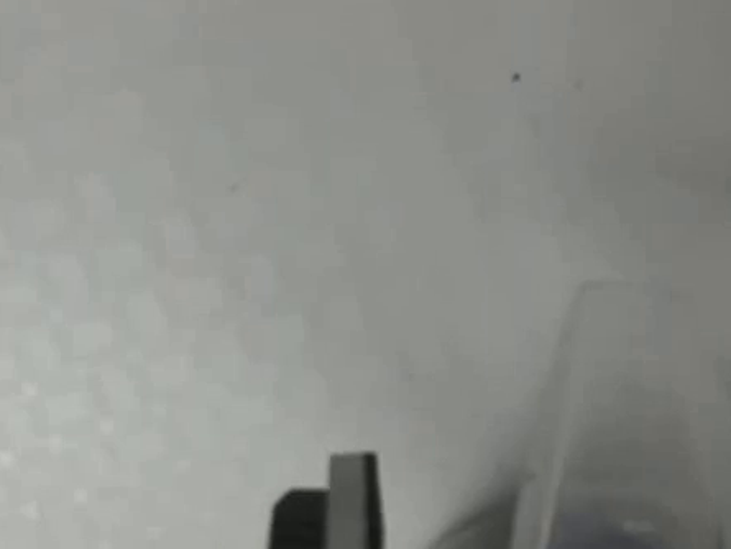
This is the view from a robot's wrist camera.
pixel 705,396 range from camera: 8.6 inches
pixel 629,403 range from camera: 8.6 inches
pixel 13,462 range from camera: 9.5 inches
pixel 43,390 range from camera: 9.4 inches
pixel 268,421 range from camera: 9.1 inches
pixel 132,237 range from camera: 9.0 inches
